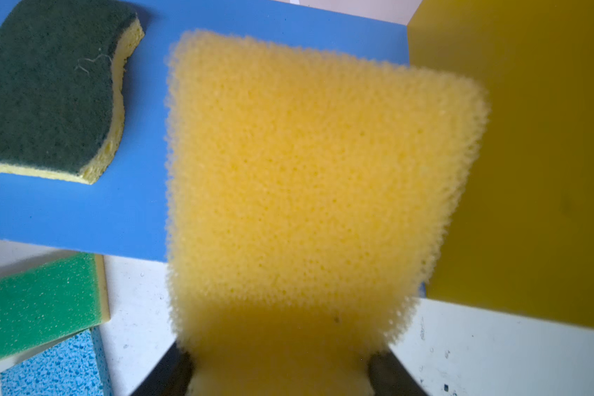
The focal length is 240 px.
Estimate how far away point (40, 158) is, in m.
0.118
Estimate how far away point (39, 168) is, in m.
0.120
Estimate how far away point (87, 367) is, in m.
0.215
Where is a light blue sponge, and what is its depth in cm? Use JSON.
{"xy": [67, 370], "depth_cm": 21.3}
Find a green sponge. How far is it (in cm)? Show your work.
Position in the image: (18, 312)
Edges: (16, 274), (38, 345)
Apparent size = √((38 - 16)² + (345 - 274)²) = 74 px
Real size ≈ 6.6 cm
Distance from the camera = focal length · real size / apparent size = 240 · 6.6 / 74 = 21.4 cm
